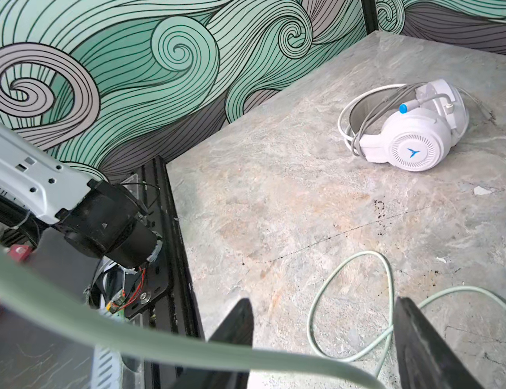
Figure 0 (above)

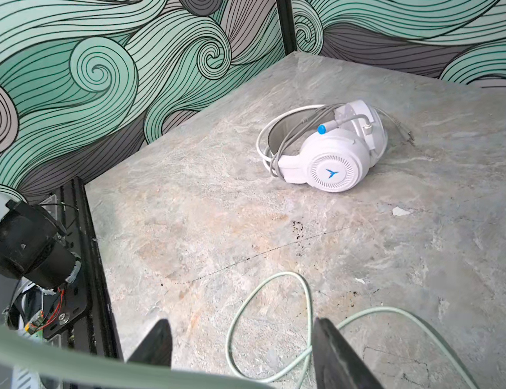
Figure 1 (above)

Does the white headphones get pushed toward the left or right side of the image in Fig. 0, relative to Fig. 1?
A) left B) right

B

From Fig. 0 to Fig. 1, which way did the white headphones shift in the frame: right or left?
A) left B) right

A

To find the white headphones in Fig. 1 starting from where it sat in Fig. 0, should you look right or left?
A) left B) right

A

